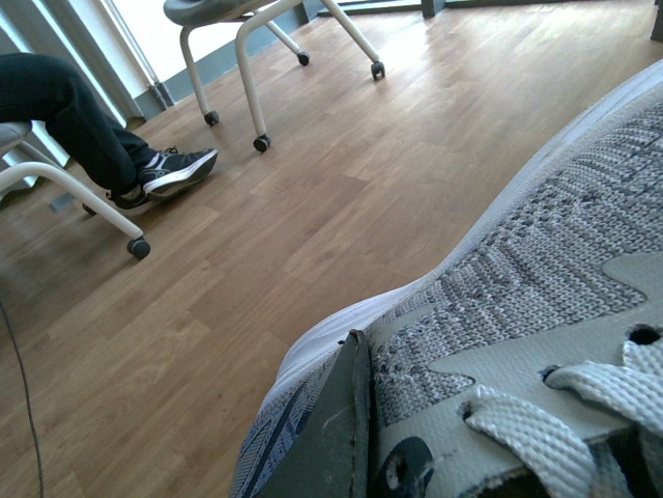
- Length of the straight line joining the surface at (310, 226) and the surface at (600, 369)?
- approximately 920 mm
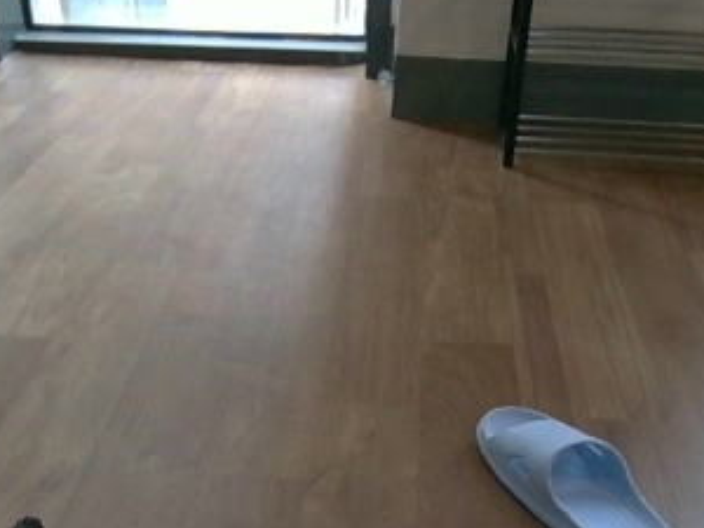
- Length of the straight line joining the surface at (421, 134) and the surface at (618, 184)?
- approximately 380 mm
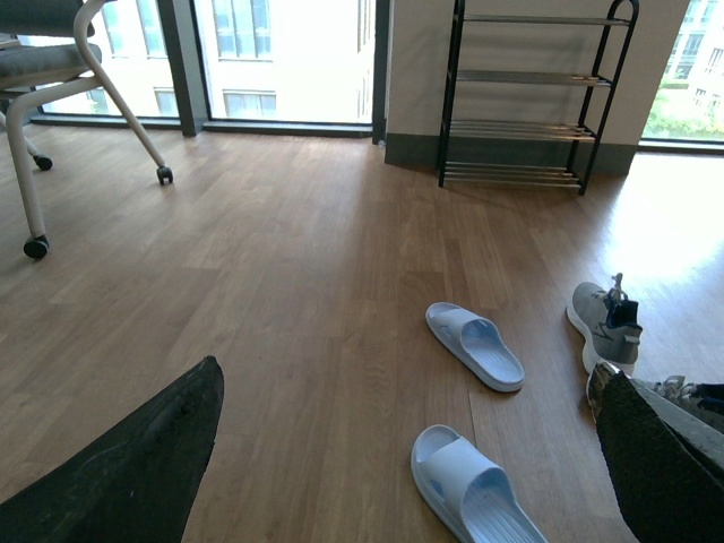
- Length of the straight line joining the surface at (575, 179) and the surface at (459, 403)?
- approximately 1212 mm
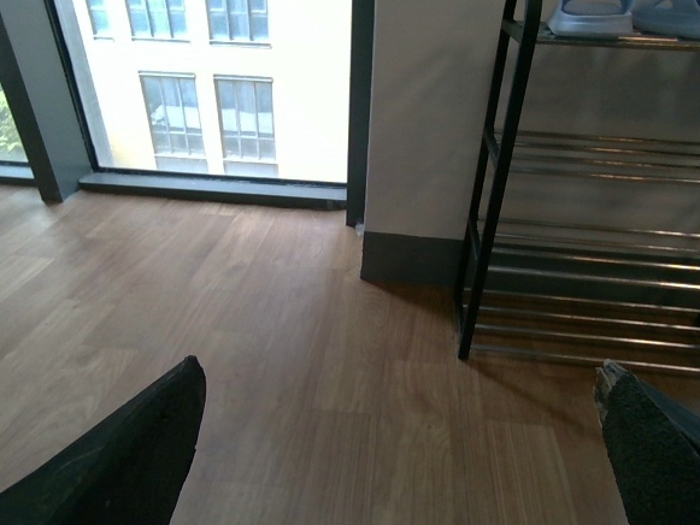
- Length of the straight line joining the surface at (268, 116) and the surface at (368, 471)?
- approximately 1184 mm
